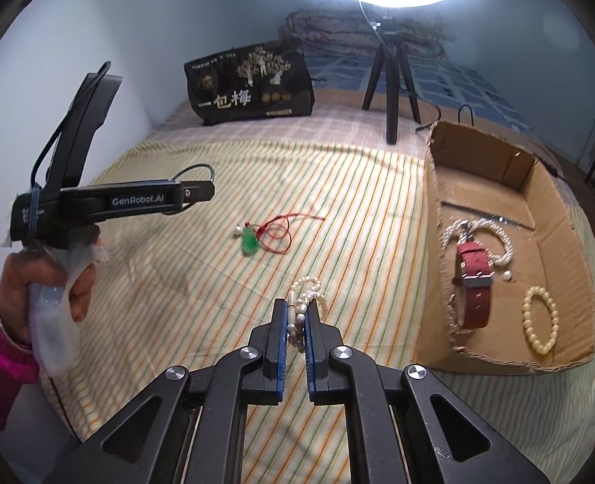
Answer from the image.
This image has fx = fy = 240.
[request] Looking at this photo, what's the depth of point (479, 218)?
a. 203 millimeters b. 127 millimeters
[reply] a
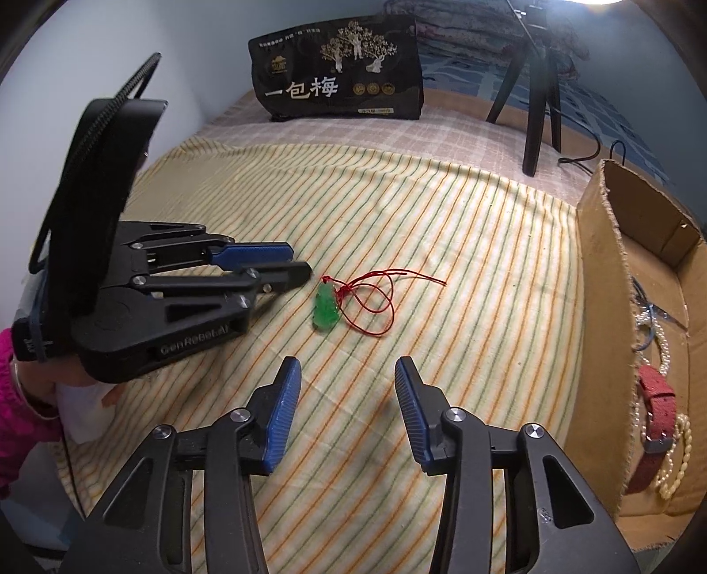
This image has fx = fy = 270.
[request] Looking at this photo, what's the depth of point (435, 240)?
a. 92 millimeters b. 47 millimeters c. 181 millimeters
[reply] c
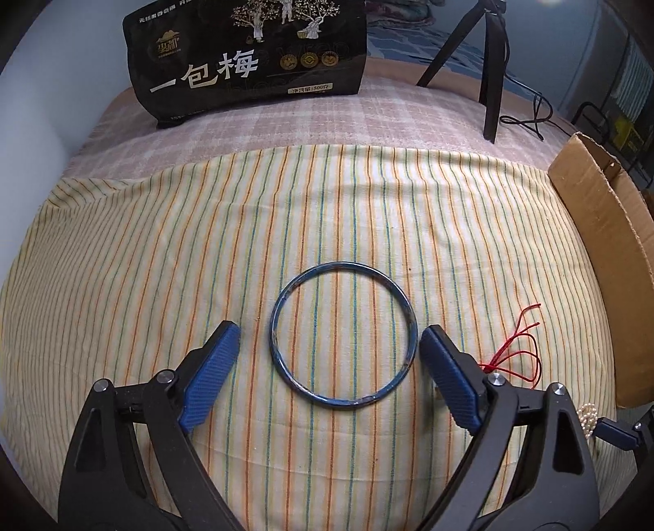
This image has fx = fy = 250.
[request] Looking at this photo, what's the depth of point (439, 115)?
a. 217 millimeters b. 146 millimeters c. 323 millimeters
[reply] a
